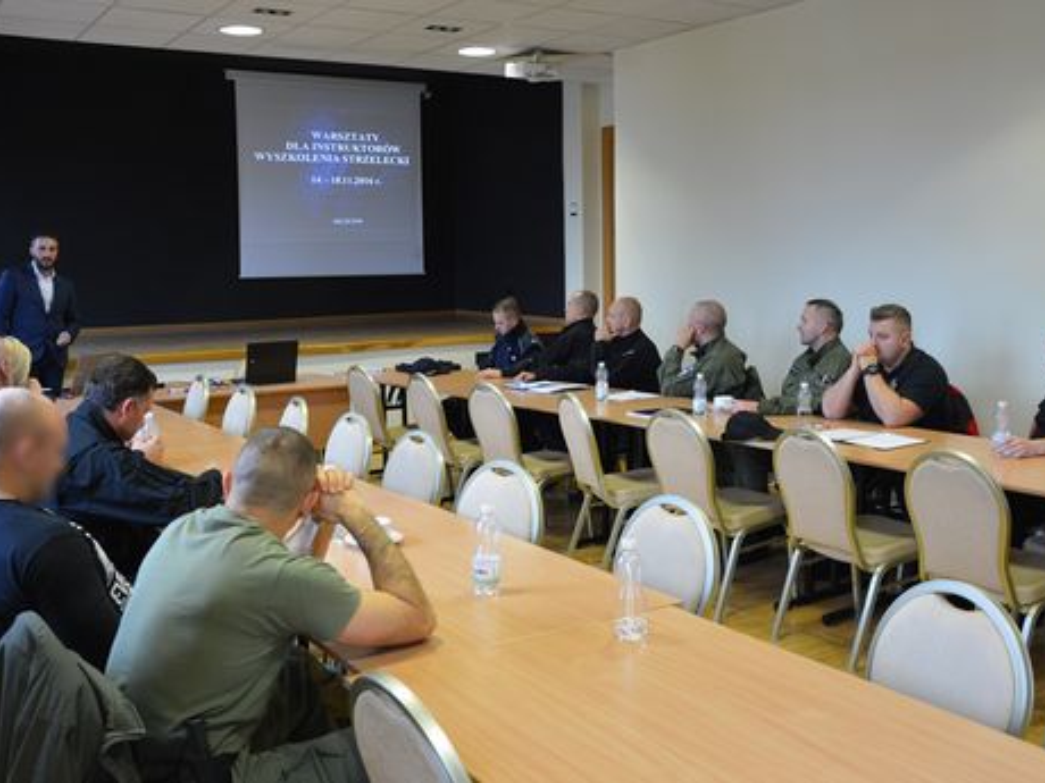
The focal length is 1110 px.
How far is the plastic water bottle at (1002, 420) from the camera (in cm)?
437.1
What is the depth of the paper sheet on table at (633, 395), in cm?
633.6
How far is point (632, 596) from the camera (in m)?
2.584
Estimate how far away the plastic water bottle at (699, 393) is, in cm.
569.1
